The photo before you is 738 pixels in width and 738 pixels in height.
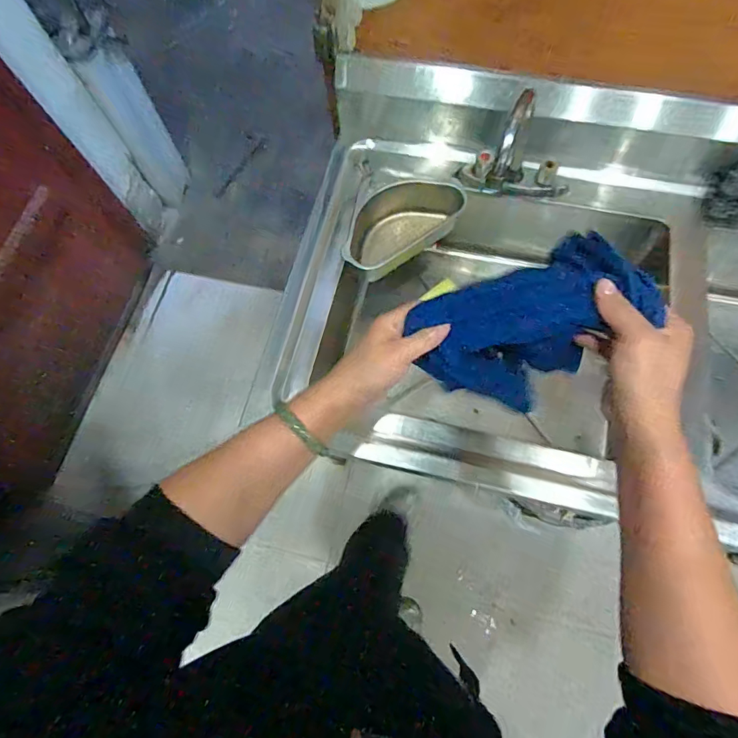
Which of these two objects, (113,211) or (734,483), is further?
(734,483)

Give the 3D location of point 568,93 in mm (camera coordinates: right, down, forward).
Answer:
(310, -427, 690)

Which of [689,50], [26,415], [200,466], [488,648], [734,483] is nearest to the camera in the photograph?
[26,415]

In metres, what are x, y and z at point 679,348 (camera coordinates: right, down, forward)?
(0.221, -0.015, 0.324)

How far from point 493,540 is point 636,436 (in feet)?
3.260

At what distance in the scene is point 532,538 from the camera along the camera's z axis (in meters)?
1.187

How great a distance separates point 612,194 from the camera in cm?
77.6

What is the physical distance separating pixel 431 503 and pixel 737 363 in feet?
2.494

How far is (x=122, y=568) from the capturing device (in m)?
0.323

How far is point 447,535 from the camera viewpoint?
1265 millimetres

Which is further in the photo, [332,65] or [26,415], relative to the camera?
[332,65]

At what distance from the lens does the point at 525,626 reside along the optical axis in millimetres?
1131

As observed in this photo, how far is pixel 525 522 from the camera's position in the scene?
1081 millimetres

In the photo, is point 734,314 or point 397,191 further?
point 734,314

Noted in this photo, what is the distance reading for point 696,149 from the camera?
0.701m

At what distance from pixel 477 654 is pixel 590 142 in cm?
118.1

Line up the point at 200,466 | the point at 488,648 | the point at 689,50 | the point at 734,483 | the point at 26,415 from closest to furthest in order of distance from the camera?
the point at 26,415 < the point at 200,466 < the point at 689,50 < the point at 734,483 < the point at 488,648

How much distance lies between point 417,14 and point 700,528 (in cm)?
69.0

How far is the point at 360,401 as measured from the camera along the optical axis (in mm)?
388

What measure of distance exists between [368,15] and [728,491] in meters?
0.997

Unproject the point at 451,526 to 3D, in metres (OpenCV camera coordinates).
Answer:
(0.227, 0.432, 1.267)

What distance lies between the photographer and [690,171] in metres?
0.721

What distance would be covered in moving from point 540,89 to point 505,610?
1144mm
